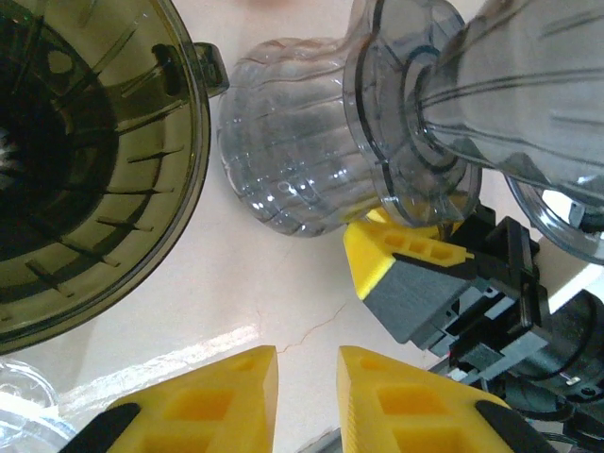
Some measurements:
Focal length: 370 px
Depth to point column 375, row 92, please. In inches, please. Somewhere near 5.5 in.
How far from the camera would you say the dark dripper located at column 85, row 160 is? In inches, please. 4.7 in.
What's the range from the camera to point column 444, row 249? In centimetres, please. About 18.2 cm from the camera.
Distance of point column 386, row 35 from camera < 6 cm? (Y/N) N
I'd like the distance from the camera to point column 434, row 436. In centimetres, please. Estimated at 5.8 cm.
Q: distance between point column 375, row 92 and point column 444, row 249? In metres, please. I'd say 0.087 m.
